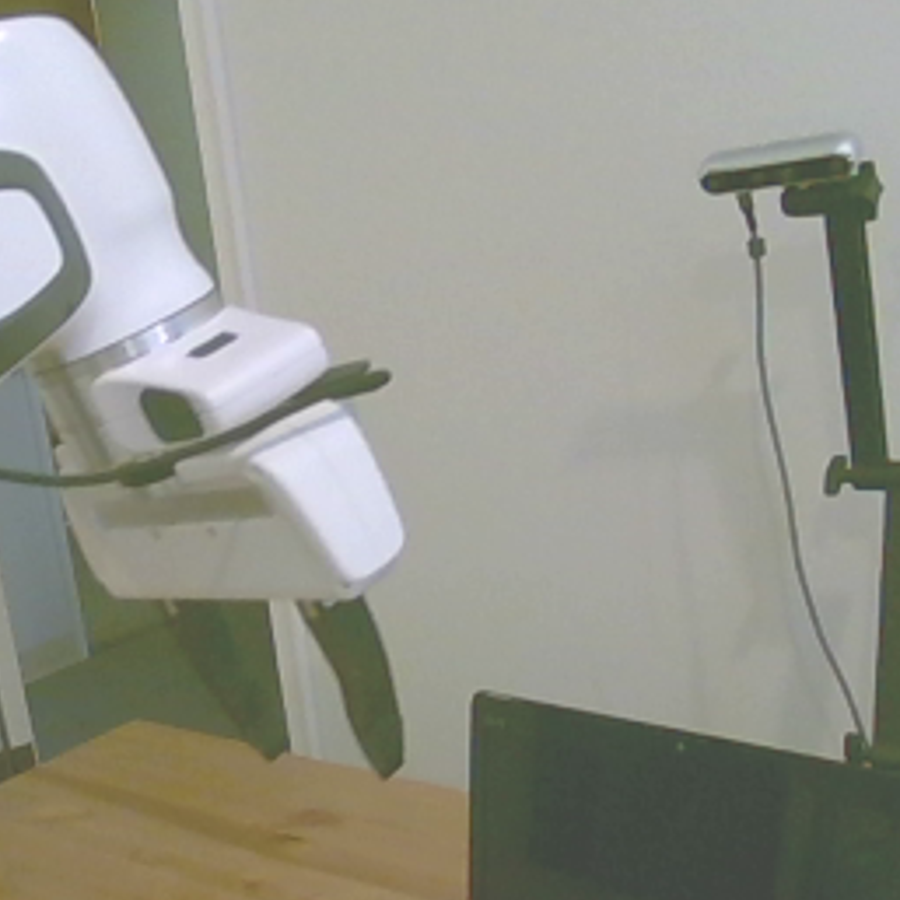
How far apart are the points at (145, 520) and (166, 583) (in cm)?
3.4
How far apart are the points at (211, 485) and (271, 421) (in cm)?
5.5
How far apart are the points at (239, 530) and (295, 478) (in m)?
0.06
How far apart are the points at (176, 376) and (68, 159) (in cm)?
9.2
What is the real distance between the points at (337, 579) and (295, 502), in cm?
3.7
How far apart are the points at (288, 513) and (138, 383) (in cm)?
7.8
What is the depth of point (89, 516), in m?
0.67
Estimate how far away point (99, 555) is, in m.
0.68
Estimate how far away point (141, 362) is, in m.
0.56
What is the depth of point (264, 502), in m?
0.56
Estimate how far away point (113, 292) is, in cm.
55.0
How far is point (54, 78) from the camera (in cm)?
53.1
